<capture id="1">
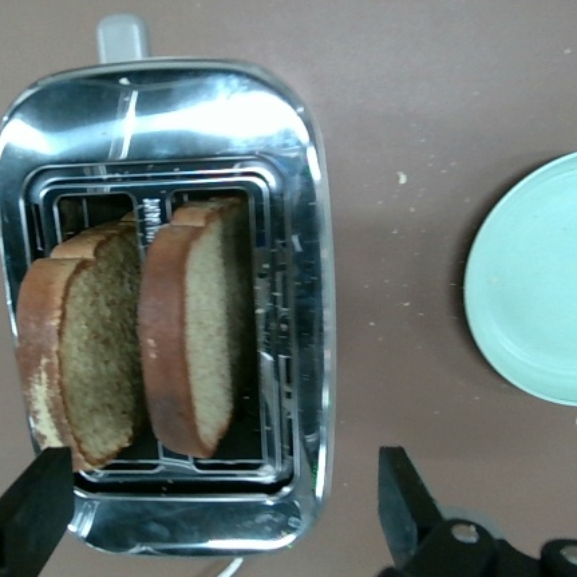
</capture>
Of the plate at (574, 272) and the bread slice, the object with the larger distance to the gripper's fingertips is the plate.
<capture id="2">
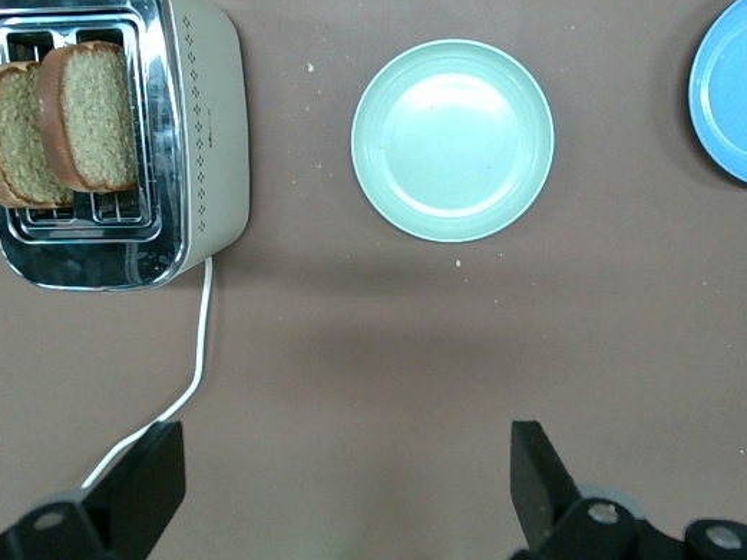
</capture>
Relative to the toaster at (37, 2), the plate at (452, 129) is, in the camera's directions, 314 mm to the right, 62 mm down and 173 mm forward.
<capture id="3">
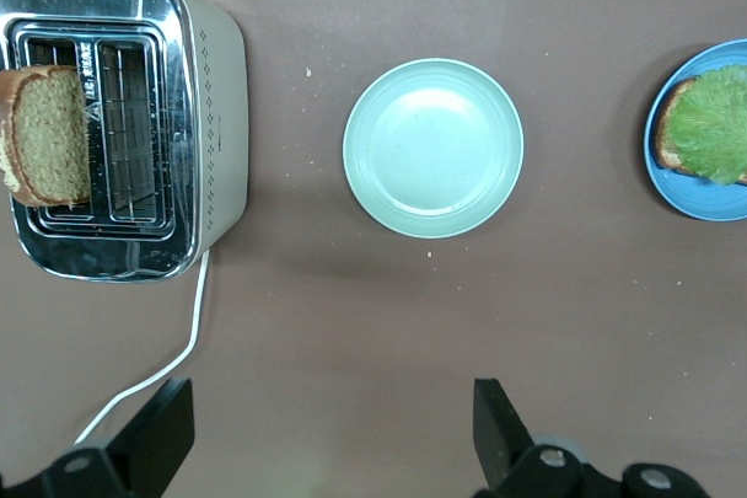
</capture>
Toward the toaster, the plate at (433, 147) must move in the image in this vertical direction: up.
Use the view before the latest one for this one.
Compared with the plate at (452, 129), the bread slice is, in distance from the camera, closer.
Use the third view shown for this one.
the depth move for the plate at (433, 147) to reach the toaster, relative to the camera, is closer
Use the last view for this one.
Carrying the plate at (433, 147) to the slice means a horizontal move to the left in the frame.
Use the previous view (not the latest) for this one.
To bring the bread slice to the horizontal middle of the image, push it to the right.
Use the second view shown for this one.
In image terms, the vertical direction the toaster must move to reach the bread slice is down.
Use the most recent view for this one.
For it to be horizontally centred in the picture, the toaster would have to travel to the right.
